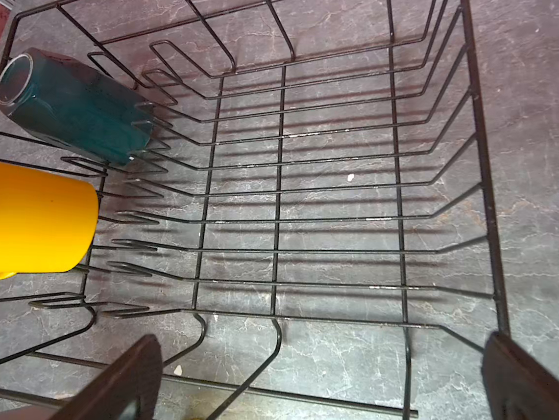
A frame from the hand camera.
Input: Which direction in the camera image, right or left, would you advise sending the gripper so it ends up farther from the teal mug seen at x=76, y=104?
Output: Right.
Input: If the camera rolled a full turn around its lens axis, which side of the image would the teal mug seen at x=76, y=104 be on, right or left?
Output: Left.
